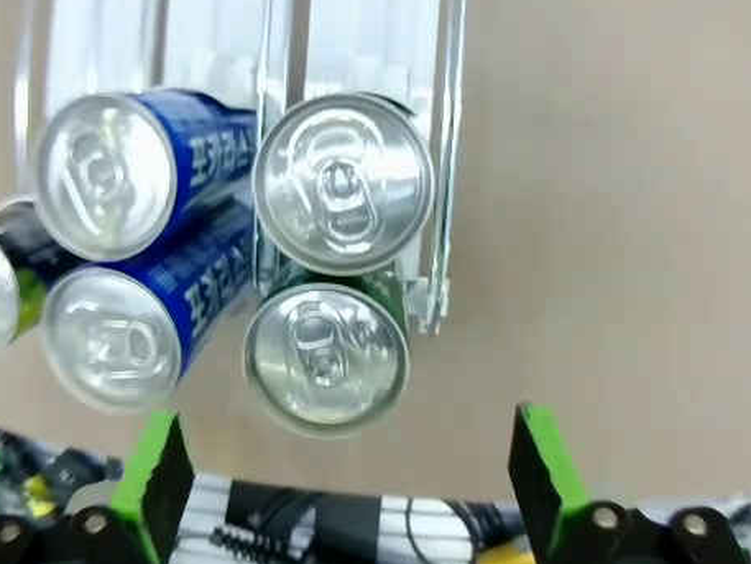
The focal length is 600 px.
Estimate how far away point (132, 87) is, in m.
0.299
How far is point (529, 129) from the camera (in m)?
0.299
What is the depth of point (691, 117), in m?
0.291
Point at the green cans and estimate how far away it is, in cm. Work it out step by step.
Pixel: (326, 357)
Edges: (263, 394), (393, 316)
Size in pixels = √((393 − 263)² + (394 − 316)²) = 152 px
Real size ≈ 4.7 cm
Depth = focal length × real size / size in pixels = 600 × 4.7 / 152 = 18.6 cm
